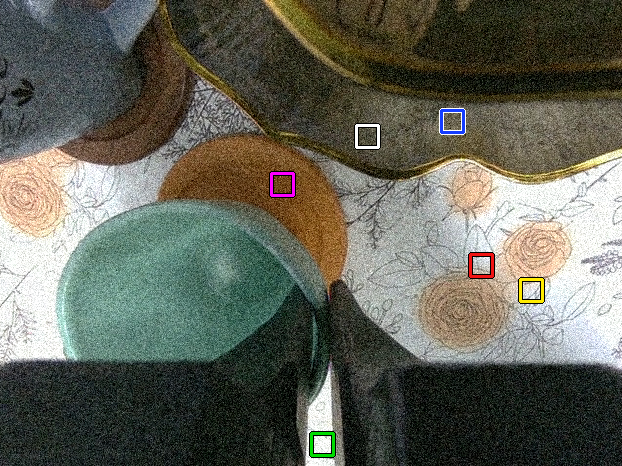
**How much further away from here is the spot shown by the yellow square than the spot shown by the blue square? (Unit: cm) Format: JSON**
{"estimate_cm": 3.8}

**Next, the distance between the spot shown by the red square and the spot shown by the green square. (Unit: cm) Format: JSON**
{"estimate_cm": 12.8}

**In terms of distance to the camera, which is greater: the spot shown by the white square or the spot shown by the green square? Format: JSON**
{"estimate": "spot shown by the green square"}

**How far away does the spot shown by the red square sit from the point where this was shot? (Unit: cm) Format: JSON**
{"estimate_cm": 18.0}

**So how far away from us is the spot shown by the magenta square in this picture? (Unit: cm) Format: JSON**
{"estimate_cm": 18.2}

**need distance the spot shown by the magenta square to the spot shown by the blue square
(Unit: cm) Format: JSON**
{"estimate_cm": 7.5}

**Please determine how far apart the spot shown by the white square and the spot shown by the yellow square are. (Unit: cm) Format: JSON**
{"estimate_cm": 10.2}

